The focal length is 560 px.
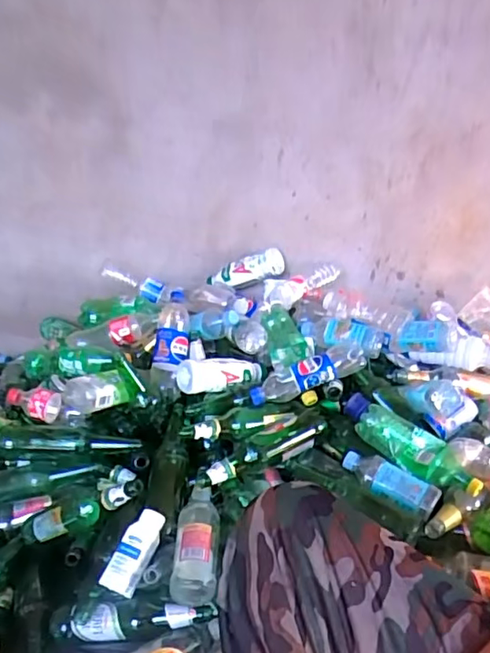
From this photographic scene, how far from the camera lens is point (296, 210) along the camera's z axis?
134.5cm

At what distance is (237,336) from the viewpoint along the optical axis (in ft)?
3.795

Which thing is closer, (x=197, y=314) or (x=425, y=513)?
(x=425, y=513)

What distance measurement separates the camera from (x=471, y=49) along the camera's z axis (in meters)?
1.193

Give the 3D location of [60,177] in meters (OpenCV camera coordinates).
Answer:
(-0.439, -0.347, 1.427)

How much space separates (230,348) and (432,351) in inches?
17.48

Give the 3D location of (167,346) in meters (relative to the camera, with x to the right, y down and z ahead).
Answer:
(-0.154, 0.045, 1.146)

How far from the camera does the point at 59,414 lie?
1.093 m

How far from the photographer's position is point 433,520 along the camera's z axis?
850 mm

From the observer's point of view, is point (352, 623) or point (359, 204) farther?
point (359, 204)

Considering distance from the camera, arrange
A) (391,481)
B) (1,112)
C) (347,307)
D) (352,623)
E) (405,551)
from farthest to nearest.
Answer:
(1,112) > (347,307) > (391,481) > (405,551) > (352,623)

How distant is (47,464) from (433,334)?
77.8cm

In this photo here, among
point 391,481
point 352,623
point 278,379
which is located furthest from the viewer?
point 278,379

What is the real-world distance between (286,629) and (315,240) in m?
1.042

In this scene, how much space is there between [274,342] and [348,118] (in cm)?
50.3

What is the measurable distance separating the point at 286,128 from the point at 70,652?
43.67 inches

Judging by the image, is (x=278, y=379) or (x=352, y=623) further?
(x=278, y=379)

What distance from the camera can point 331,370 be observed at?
105.0 centimetres

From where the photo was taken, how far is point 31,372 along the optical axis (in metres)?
1.204

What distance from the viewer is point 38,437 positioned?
105.3cm

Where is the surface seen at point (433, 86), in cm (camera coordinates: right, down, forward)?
(39.1, -48.6, 121.3)

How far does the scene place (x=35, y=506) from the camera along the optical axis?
40.52 inches

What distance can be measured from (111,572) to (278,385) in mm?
447
